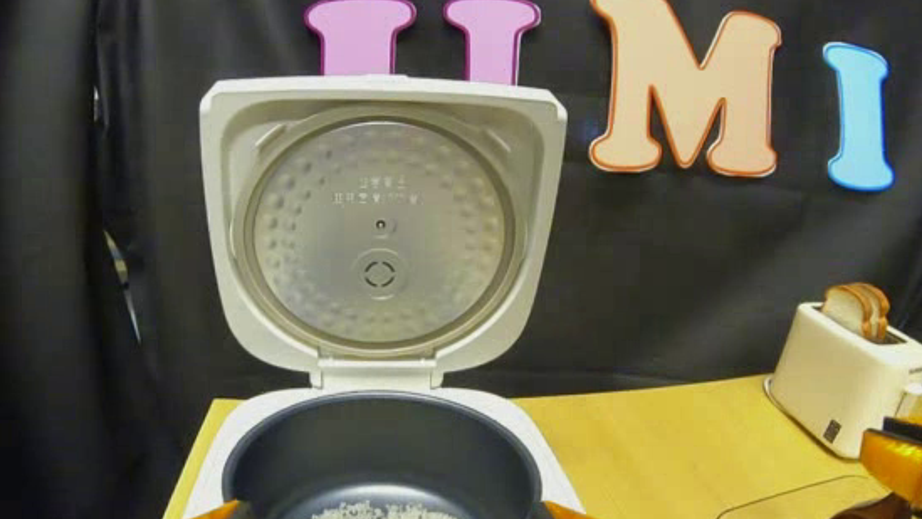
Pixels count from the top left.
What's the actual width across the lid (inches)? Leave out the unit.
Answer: 8.8
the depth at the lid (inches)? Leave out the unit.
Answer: 12.8
